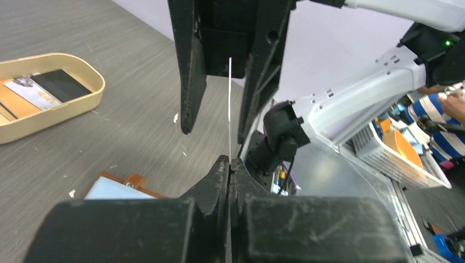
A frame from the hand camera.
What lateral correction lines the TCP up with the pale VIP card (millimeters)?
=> Left 305 mm
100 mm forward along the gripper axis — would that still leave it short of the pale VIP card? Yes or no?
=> Yes
